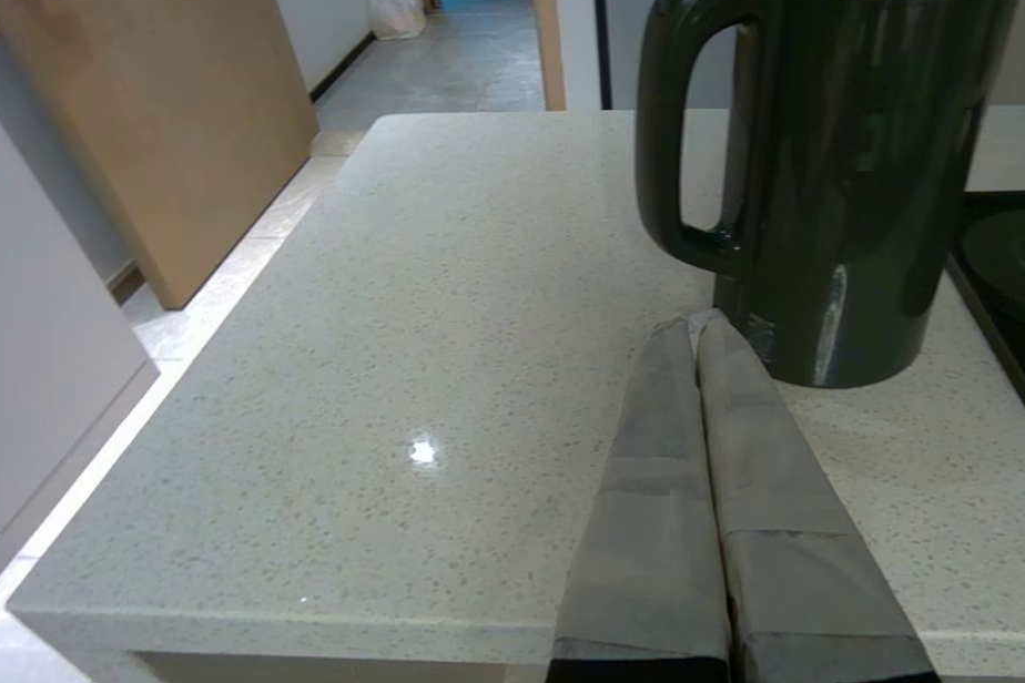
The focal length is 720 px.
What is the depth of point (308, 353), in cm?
48.8
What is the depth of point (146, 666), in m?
0.374
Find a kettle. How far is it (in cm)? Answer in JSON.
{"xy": [870, 50], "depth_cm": 31.9}
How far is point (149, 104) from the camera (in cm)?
167.0
